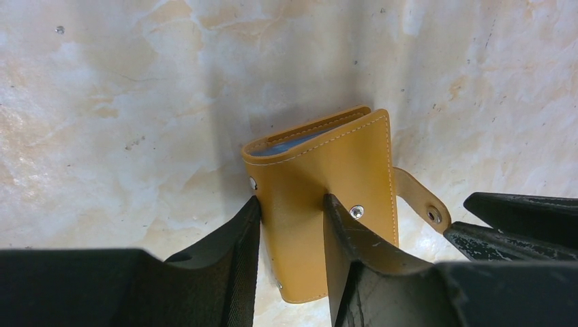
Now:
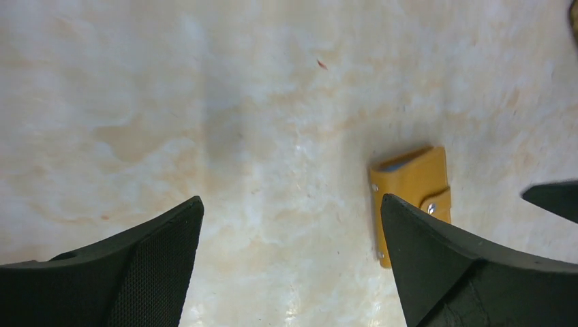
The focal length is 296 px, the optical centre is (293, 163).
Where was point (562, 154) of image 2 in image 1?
out of view
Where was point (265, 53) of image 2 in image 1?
out of view
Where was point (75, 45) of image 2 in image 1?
out of view
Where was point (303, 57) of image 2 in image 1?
out of view
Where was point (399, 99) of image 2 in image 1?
out of view
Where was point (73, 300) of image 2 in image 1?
on the gripper
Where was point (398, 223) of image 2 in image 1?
on the gripper
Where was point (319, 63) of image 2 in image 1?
out of view
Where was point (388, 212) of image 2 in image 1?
on the gripper
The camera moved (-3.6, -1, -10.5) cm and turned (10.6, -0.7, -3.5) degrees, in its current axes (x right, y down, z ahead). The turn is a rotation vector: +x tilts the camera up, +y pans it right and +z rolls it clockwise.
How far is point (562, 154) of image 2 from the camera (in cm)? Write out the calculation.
Match in image 1: out of view, so can't triangulate
Depth ≈ 35.3 cm
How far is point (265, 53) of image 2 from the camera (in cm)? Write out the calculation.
Match in image 1: out of view, so can't triangulate
Depth ≈ 20.1 cm
